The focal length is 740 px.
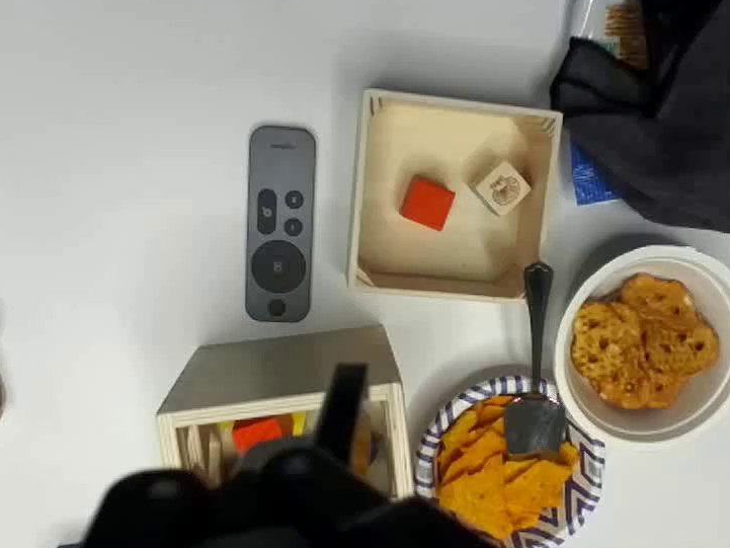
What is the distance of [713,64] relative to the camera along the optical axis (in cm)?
49.5

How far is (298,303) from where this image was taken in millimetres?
555

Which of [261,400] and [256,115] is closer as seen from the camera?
[261,400]

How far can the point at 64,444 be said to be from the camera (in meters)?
0.573

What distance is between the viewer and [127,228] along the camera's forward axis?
0.548 metres

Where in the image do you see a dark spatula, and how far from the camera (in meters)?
(537, 424), 0.550 meters

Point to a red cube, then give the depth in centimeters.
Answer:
(427, 202), 52.4 centimeters

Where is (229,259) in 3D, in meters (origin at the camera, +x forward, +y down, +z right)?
(0.555, -0.010, -0.098)

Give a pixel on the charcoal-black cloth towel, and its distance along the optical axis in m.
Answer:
(697, 143), 0.501 m

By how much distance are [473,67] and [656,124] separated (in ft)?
0.447

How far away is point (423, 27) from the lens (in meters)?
0.534

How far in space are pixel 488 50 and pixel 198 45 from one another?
0.666 ft

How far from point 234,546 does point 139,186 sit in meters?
0.465

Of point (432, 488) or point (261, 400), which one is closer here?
point (261, 400)

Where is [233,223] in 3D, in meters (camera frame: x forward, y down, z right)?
(0.551, -0.036, -0.095)

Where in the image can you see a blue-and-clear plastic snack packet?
(600, 19)

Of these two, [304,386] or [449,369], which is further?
[449,369]

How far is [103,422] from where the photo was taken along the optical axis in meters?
0.572

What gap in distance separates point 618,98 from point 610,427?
0.802 feet

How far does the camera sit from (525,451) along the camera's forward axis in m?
0.550

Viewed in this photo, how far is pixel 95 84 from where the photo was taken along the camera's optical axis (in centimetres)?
53.1
